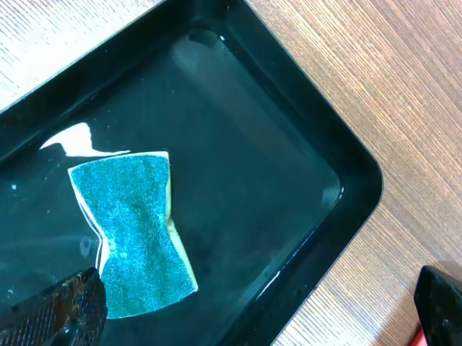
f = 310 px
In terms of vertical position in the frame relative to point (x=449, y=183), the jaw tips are further down.
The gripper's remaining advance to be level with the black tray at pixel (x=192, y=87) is 6 inches.
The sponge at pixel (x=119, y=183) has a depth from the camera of 7 inches.
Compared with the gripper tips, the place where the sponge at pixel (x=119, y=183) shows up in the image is higher.
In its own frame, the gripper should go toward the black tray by 2 inches to the left and 1 inch up.
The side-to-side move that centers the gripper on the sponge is 3 inches to the left.
